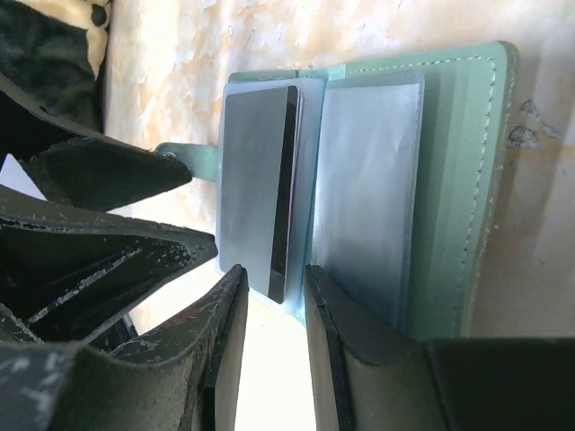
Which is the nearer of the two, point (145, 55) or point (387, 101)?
point (387, 101)

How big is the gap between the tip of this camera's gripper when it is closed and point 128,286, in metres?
0.071

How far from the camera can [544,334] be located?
0.092 metres

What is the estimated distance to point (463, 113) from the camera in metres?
0.097

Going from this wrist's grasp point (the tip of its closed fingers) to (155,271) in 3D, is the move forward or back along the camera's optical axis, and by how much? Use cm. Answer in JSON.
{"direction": "forward", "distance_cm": 2.3}

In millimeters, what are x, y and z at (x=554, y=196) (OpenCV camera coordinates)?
(62, -4, 89)

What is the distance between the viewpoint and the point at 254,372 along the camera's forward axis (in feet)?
0.685

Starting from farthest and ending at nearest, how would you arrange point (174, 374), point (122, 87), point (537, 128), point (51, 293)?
point (122, 87) > point (51, 293) > point (537, 128) > point (174, 374)

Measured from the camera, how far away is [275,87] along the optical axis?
0.506 ft

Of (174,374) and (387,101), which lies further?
(387,101)

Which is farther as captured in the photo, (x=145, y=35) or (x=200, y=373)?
(x=145, y=35)

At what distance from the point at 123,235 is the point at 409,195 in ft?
0.369

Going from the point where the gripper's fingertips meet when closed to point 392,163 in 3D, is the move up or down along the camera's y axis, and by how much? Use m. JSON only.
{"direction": "up", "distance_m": 0.036}

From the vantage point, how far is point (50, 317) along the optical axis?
154 mm

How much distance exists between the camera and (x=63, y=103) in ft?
1.436

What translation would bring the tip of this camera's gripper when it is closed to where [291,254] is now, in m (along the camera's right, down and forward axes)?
(0.005, -0.006, 0.005)

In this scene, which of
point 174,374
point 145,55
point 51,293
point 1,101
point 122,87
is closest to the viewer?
point 174,374

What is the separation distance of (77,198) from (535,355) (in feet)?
0.774

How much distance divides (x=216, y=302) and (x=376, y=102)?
7.3 centimetres

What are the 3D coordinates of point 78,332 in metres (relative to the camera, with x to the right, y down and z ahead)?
(-0.088, 0.049, 0.161)

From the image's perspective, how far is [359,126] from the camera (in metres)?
0.121

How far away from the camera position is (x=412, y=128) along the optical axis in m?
0.104

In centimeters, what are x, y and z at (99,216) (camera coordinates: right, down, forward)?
(-7.3, 0.1, 15.1)

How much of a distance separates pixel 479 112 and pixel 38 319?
16.3cm

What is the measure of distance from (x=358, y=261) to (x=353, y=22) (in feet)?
0.278

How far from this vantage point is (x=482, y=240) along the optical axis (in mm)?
96

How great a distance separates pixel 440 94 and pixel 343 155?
1.41 inches
